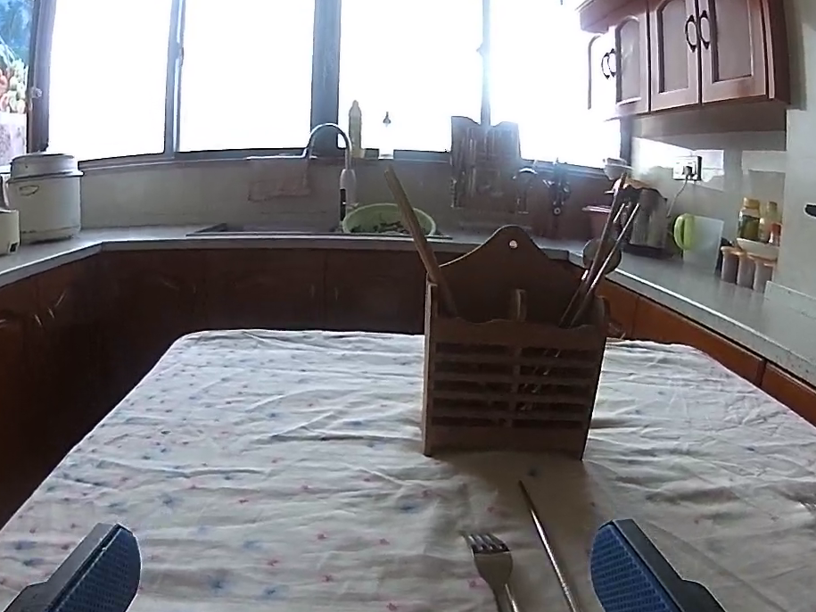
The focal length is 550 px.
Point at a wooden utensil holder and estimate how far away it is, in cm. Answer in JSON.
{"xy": [502, 382], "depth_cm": 42.7}
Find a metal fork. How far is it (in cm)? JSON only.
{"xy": [492, 555], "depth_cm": 31.5}
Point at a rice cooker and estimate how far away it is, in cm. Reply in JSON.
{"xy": [41, 185], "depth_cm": 149.6}
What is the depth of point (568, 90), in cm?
202.7
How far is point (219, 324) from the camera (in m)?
1.623
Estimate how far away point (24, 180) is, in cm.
147.6
